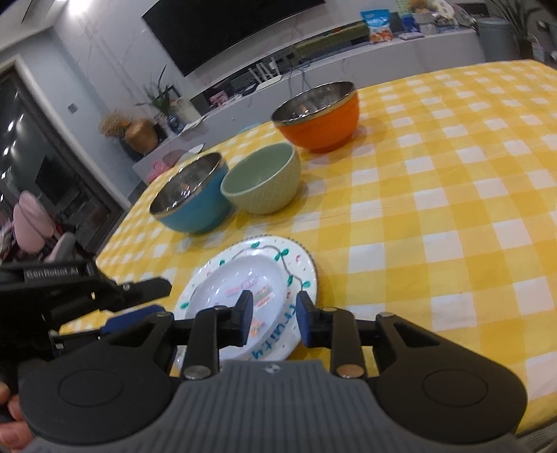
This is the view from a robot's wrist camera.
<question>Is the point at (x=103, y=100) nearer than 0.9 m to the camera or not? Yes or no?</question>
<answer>No.</answer>
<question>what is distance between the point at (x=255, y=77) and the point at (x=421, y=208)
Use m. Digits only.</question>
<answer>1.759</answer>
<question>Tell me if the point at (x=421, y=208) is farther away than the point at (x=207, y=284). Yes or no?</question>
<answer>No.</answer>
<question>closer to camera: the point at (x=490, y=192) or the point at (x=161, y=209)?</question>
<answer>point at (x=490, y=192)</answer>
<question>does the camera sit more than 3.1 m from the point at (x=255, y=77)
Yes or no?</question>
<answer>No.</answer>
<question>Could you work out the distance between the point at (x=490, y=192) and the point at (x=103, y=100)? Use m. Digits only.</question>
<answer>2.854</answer>
